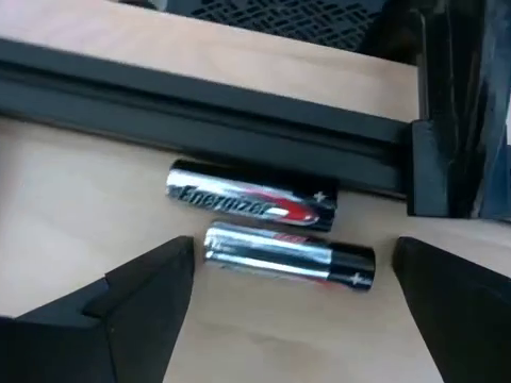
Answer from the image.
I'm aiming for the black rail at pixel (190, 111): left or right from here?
Left, no doubt.
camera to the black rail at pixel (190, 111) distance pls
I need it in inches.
Around 3.8 inches.
